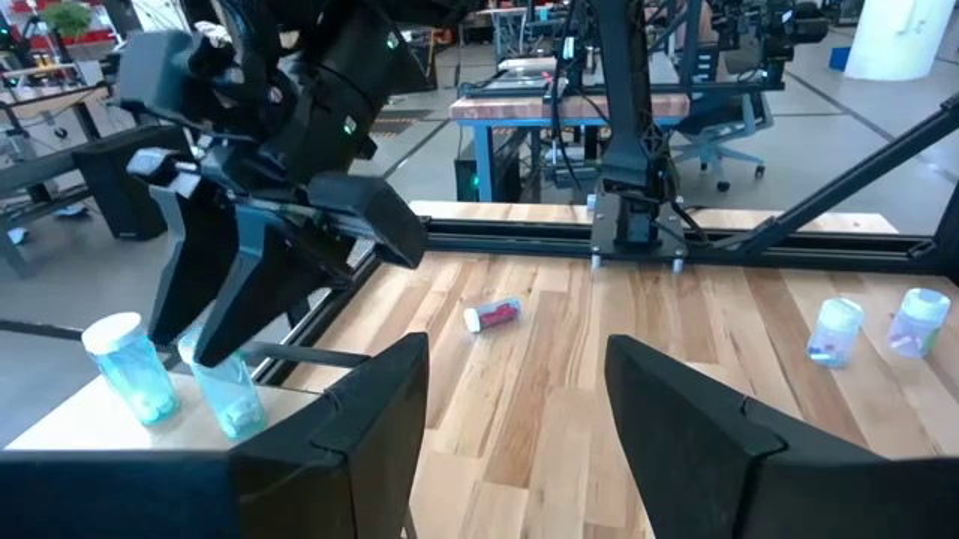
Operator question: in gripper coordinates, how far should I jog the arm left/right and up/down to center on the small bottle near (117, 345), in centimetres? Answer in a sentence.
To line the gripper up with the small bottle near (117, 345) in its own frame, it should move 20.1 centimetres left and 6.5 centimetres down.
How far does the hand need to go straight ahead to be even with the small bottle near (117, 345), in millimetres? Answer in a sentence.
Ignoring sideways offset, the small bottle near (117, 345) is ahead of the fingertips along the tool axis by 125 millimetres.
